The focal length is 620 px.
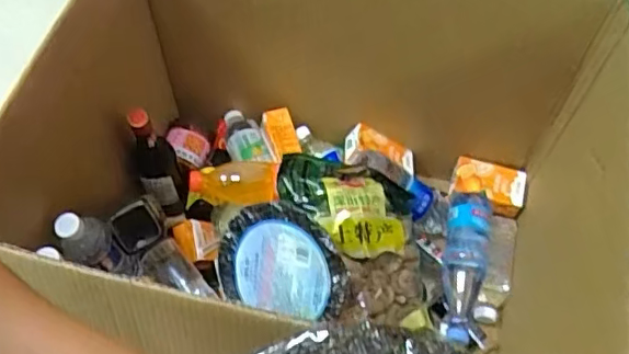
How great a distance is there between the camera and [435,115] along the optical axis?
1.004m

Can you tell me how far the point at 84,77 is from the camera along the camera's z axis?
70.9 cm

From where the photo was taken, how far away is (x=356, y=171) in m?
0.889

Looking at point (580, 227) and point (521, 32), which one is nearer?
point (521, 32)

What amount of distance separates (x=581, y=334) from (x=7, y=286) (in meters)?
0.846

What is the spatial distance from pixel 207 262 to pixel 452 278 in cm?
37.0

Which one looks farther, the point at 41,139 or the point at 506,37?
the point at 506,37

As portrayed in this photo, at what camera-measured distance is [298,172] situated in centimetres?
87.4

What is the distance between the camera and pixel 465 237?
0.937 metres

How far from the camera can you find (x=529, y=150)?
0.960 meters

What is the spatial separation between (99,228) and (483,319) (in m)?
0.564

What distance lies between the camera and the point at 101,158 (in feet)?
2.721

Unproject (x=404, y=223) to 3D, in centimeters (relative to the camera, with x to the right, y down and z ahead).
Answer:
(12.7, 6.5, 88.7)

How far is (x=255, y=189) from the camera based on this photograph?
0.903 metres

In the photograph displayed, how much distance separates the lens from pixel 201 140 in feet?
3.354

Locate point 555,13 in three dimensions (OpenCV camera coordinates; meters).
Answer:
(0.282, -0.192, 0.760)

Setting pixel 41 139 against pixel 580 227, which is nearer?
pixel 41 139

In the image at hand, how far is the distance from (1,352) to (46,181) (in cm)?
56.1

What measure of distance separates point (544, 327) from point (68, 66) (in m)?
0.770

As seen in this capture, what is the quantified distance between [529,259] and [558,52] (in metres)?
0.341

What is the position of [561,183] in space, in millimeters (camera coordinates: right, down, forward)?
(357, 10, 929)

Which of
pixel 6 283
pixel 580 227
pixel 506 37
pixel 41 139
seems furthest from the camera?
pixel 580 227

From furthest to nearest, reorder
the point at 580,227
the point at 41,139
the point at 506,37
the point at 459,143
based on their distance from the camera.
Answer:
the point at 459,143, the point at 580,227, the point at 506,37, the point at 41,139
